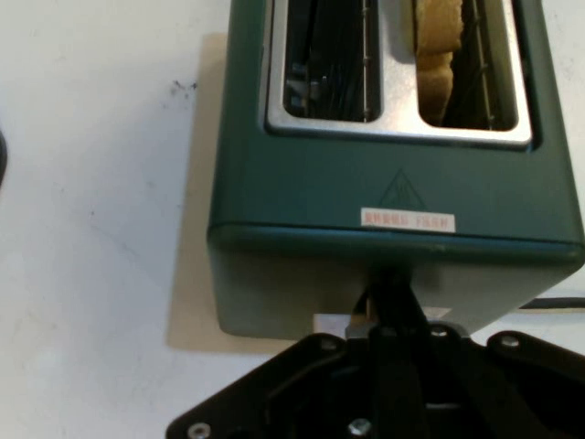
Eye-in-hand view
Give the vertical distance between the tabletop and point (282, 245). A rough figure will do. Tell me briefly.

Measured up from the tabletop, point (282, 245) is at 15 cm.

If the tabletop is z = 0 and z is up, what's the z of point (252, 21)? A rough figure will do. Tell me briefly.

Relative to the tabletop, the height of point (252, 21) is 15 cm.

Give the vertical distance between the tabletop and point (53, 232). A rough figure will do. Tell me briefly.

Point (53, 232) is 0 cm above the tabletop.

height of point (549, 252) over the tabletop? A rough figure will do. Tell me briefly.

Point (549, 252) is 15 cm above the tabletop.

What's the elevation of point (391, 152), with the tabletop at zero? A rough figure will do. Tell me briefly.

Measured up from the tabletop, point (391, 152) is at 16 cm.

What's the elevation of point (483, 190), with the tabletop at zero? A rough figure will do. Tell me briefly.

Relative to the tabletop, the height of point (483, 190) is 16 cm.

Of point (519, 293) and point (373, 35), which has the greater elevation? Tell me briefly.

Of point (519, 293) and point (373, 35), point (373, 35) is higher.

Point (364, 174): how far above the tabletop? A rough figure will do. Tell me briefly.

Measured up from the tabletop, point (364, 174) is at 16 cm.

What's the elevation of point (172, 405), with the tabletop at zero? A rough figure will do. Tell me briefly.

Point (172, 405) is 0 cm above the tabletop.

